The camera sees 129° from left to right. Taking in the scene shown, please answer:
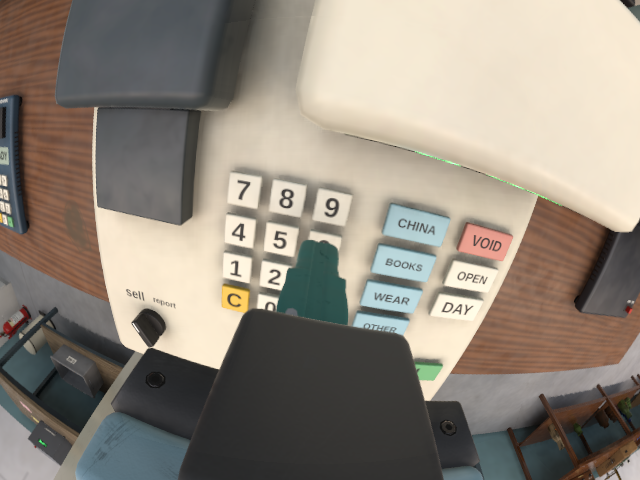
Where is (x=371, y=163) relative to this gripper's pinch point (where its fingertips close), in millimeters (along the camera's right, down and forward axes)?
(35, -59, 11)

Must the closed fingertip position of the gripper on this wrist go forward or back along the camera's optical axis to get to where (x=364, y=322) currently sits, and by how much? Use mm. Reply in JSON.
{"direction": "forward", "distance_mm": 52}

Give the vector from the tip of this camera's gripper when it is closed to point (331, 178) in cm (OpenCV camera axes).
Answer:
(0.9, -4.9, 1.7)

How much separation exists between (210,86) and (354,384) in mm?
146

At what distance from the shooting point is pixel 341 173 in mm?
184

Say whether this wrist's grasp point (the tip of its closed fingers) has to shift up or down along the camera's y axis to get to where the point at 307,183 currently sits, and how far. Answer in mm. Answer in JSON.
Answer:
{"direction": "up", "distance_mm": 46}

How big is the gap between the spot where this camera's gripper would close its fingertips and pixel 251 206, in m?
0.058

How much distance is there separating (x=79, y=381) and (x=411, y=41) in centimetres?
274.3

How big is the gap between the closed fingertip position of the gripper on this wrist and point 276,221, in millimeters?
47

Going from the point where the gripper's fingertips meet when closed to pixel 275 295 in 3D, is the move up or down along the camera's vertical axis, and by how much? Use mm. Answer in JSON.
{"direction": "down", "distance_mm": 35}

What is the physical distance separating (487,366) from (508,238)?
40.9 centimetres

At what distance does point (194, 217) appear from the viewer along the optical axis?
20.0 cm

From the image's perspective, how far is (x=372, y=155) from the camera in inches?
7.00

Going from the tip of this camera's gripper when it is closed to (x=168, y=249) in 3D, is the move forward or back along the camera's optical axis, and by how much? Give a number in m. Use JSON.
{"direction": "forward", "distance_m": 0.044}

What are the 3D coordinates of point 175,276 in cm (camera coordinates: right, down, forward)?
(-12.4, 3.1, 22.2)

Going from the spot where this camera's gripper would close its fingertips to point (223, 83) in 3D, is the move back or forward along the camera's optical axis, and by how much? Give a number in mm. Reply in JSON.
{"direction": "back", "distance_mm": 33}

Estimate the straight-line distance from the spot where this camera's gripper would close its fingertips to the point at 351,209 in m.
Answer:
0.044

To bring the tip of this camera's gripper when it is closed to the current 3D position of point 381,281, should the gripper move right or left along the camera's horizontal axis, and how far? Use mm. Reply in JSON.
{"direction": "right", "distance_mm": 47}

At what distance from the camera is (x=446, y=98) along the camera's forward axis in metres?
0.074

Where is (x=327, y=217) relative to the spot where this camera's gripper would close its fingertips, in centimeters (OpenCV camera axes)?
(0.6, -2.3, 1.9)
